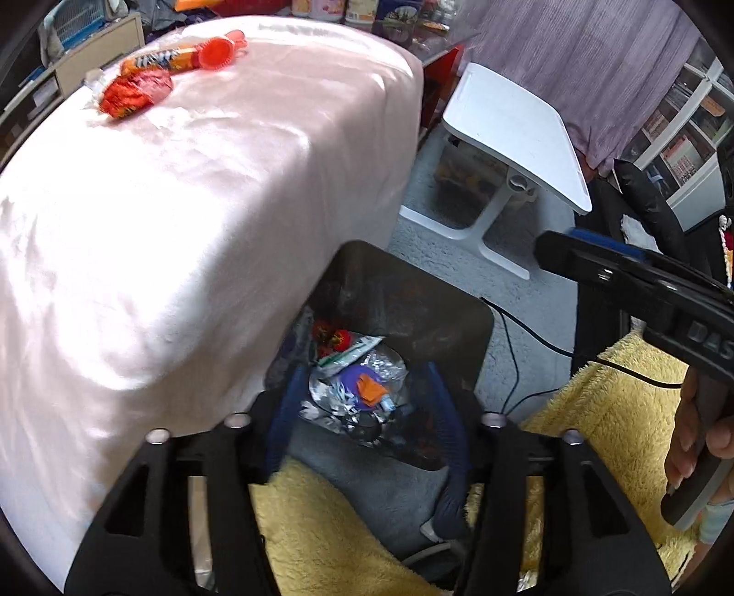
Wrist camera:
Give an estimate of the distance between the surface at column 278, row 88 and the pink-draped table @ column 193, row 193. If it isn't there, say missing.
12.0 centimetres
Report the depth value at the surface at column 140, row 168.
11.9 centimetres
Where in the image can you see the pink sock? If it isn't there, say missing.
missing
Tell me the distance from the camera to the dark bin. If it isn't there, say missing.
34.7 centimetres
